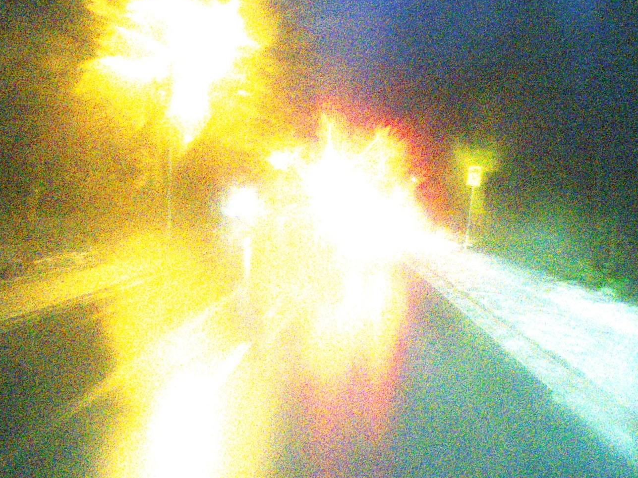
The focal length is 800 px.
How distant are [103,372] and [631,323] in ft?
22.1

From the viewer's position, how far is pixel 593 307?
12.1 metres

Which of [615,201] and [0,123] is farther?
[615,201]

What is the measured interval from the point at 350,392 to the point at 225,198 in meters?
52.3

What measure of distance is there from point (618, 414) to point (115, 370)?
184 inches

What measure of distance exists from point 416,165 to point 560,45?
9638 millimetres

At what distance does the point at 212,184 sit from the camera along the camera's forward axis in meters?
46.1

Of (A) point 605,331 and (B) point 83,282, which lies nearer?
(A) point 605,331

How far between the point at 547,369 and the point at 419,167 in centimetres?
1874

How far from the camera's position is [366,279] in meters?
22.5

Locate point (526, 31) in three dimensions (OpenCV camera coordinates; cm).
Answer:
(435, -416, 1646)

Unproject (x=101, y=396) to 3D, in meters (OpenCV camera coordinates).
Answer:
(-1.79, 1.24, 6.78)

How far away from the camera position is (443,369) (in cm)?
807

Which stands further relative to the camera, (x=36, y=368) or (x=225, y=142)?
(x=225, y=142)

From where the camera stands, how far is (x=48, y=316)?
38.1 feet

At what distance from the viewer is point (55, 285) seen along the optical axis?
1472 cm

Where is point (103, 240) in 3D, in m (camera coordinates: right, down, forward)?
(-6.37, 0.04, 24.22)

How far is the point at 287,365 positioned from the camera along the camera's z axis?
816 centimetres

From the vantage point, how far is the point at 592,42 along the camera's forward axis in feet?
46.8

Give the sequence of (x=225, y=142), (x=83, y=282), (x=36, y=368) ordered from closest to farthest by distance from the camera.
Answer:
(x=36, y=368) < (x=83, y=282) < (x=225, y=142)

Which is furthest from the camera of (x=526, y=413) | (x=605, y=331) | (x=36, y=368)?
(x=605, y=331)

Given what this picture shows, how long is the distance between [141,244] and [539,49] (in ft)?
44.3

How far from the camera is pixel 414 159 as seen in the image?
1040 inches
